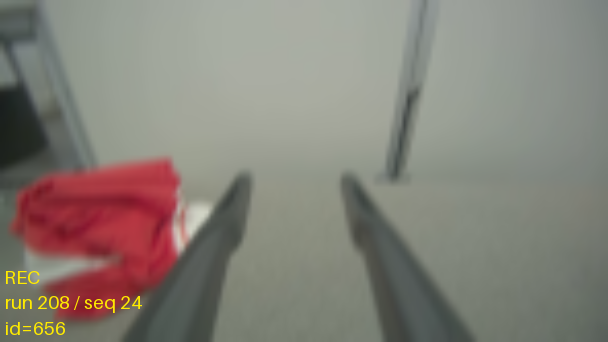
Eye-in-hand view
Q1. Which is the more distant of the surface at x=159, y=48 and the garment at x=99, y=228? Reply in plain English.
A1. Of the surface at x=159, y=48 and the garment at x=99, y=228, the camera is farther from the surface at x=159, y=48.

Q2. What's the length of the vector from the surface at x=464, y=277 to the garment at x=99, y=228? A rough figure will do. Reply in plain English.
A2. The vector from the surface at x=464, y=277 to the garment at x=99, y=228 has a length of 362 millimeters.

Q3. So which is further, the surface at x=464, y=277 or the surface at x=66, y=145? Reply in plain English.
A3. Out of the surface at x=464, y=277 and the surface at x=66, y=145, the one further from the camera is the surface at x=66, y=145.

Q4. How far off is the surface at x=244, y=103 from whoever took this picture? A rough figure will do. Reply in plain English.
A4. The distance between the lens and the surface at x=244, y=103 is 675 millimeters.

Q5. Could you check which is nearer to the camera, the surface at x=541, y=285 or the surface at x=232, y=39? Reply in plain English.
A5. Looking at the surface at x=541, y=285 and the surface at x=232, y=39, the camera sits closer to the surface at x=541, y=285.

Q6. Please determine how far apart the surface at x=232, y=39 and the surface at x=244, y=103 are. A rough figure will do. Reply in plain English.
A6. distance from the surface at x=232, y=39 to the surface at x=244, y=103 is roughly 167 millimeters

